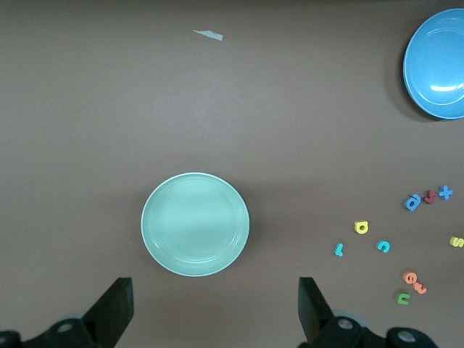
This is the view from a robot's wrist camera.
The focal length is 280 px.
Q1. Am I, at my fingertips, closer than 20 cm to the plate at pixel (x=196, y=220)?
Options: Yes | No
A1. No

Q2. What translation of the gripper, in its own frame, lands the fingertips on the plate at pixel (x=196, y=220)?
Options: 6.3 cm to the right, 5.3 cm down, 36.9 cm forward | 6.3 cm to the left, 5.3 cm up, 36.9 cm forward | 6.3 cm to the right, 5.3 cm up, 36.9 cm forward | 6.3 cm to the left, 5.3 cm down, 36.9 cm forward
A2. 6.3 cm to the left, 5.3 cm down, 36.9 cm forward

